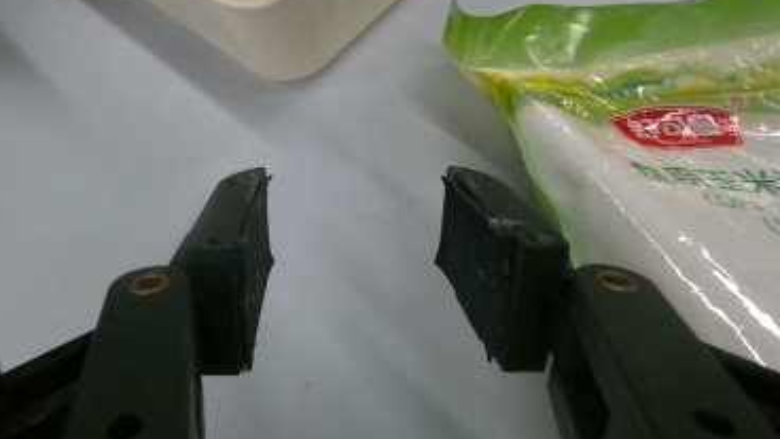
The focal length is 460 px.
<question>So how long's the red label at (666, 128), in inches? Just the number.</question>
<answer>1.5</answer>
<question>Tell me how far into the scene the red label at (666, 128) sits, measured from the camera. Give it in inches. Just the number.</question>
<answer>6.0</answer>
